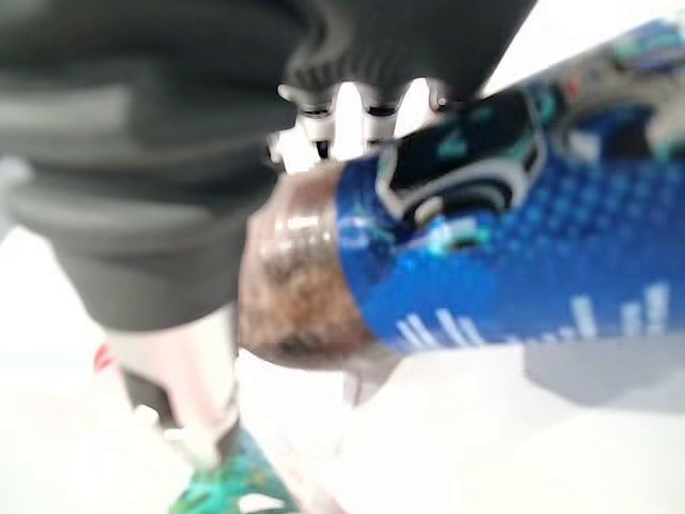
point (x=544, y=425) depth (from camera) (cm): 15.9
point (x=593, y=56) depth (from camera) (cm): 6.7
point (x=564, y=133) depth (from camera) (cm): 6.6
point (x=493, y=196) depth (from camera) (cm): 7.1
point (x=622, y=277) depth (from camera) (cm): 6.2
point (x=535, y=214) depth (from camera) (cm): 6.7
